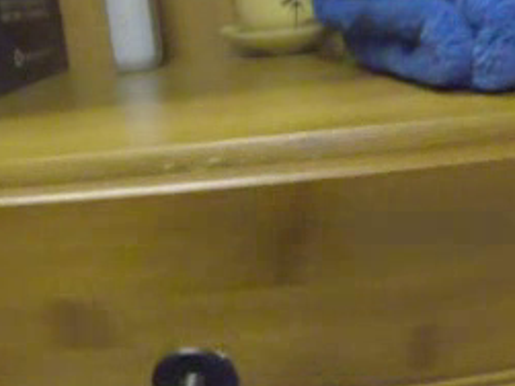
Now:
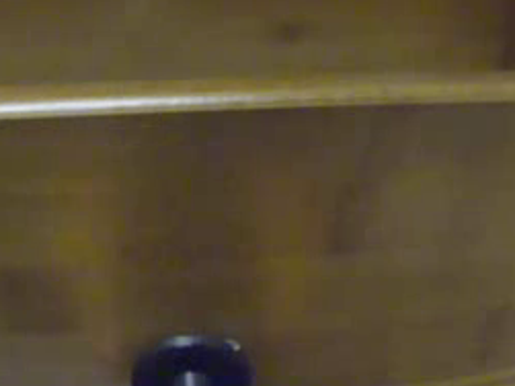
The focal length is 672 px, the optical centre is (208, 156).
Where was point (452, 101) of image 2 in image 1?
moved
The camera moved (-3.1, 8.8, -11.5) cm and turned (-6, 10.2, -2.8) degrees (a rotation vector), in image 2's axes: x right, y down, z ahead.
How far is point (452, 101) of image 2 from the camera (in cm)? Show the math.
Match in image 1: it moved, so can't triangulate
Estimated depth ≈ 12.9 cm
